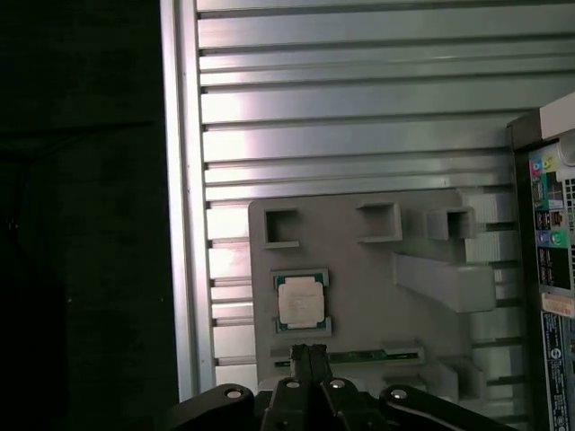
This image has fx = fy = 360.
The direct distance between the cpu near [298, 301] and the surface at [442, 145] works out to 21.8 cm.
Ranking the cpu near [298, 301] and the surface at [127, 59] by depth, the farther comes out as the surface at [127, 59].
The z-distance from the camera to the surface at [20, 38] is 120.5 cm.
